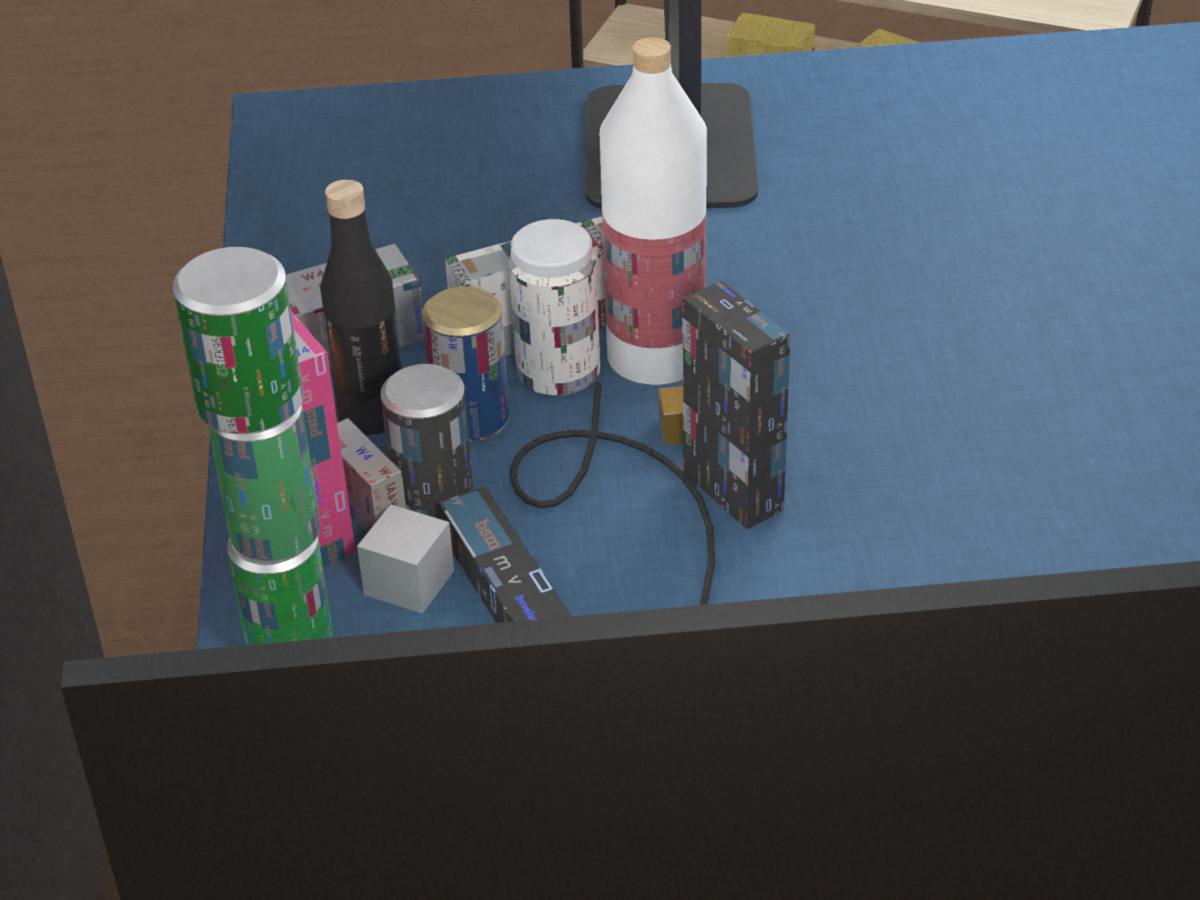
A gripper closing on the can located at <428, 435> needs an opening of about 0.06 m.
From the image, the width of the jar located at <554, 307> is estimated at 0.07 m.
The length of the jar located at <554, 307> is about 0.15 m.
